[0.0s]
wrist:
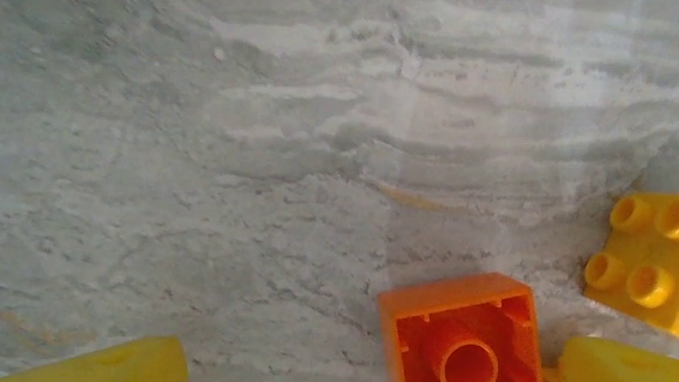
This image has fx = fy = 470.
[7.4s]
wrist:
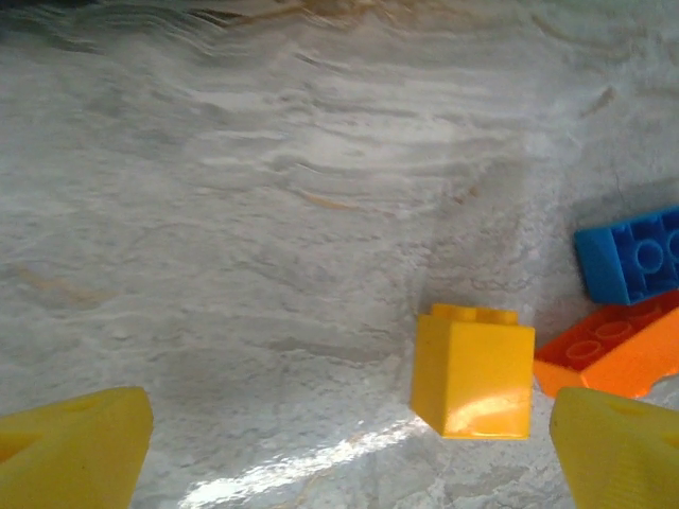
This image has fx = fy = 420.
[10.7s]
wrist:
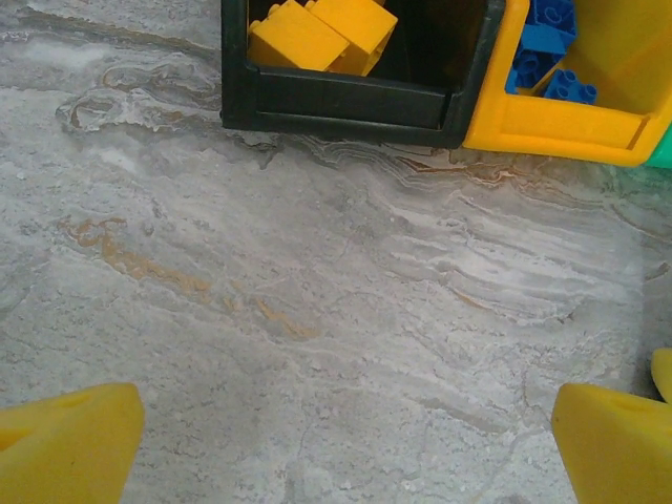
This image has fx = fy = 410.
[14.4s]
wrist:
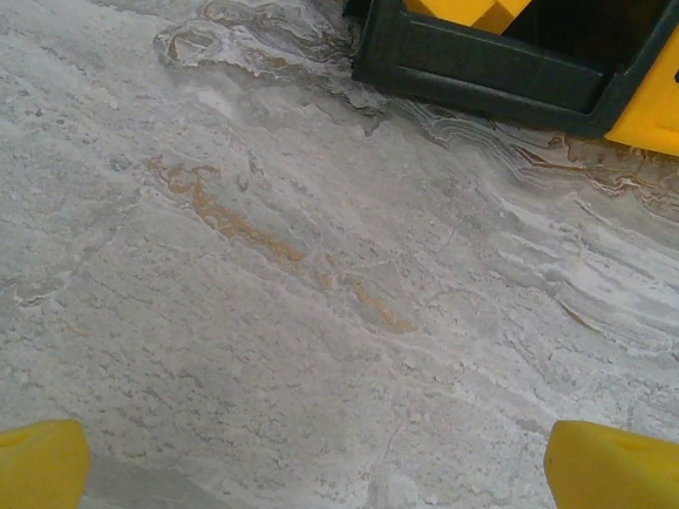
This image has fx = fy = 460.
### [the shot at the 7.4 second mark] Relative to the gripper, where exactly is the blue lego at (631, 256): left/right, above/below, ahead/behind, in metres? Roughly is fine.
Right: 0.11 metres, then up: 0.00 metres, then forward: 0.08 metres

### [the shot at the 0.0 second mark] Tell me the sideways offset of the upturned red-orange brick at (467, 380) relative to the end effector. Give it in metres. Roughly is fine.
Right: 0.02 metres

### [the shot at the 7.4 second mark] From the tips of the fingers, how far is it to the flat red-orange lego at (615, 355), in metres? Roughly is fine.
0.11 metres

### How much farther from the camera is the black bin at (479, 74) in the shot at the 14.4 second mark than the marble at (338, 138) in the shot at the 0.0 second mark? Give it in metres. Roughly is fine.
0.07 metres

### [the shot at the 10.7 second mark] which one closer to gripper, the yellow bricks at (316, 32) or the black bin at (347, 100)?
The black bin

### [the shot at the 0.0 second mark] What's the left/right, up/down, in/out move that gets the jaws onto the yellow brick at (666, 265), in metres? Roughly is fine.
Right: 0.07 metres, then up: 0.01 metres, then forward: 0.02 metres

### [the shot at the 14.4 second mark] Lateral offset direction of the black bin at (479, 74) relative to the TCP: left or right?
Right

